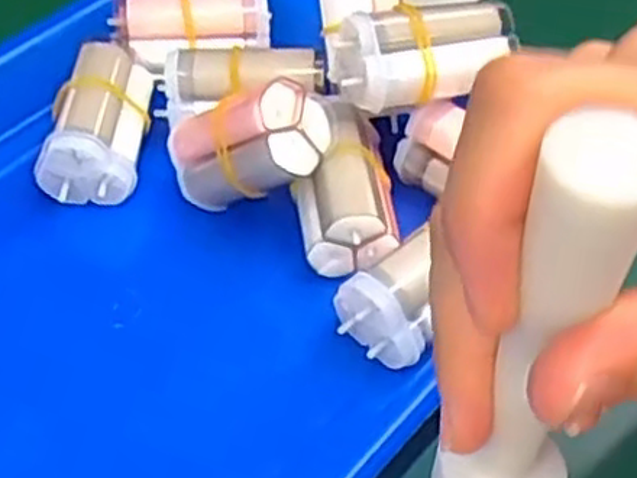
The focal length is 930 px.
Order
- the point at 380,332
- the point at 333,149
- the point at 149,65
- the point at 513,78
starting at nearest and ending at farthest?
the point at 513,78 → the point at 380,332 → the point at 333,149 → the point at 149,65

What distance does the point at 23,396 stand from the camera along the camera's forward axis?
326mm

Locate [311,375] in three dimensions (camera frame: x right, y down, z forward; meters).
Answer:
(-0.002, 0.049, 0.327)

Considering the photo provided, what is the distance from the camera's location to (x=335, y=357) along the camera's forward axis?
329 mm

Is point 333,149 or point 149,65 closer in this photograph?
point 333,149

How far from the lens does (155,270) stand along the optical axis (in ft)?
1.181

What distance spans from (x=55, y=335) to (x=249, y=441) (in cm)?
8.2

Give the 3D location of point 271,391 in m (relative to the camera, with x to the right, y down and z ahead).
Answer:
(-0.016, 0.054, 0.326)

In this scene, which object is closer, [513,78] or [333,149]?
[513,78]

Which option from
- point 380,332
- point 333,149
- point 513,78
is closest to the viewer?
point 513,78

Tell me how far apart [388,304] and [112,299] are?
0.109m

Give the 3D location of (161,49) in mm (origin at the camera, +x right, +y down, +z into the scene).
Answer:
(-65, -79, 405)

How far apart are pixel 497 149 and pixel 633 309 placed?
0.037m

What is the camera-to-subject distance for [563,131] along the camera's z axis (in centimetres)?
13.3

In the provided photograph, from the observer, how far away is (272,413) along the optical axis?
12.64 inches

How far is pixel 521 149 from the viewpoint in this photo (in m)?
0.139

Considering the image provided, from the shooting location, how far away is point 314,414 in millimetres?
317

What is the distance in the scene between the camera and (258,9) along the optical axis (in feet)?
1.352

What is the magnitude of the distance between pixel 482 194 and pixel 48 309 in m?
0.239

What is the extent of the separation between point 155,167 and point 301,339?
10.3cm

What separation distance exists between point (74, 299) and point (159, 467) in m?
0.075

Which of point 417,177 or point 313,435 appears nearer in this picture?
point 313,435

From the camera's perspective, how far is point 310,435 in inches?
12.33
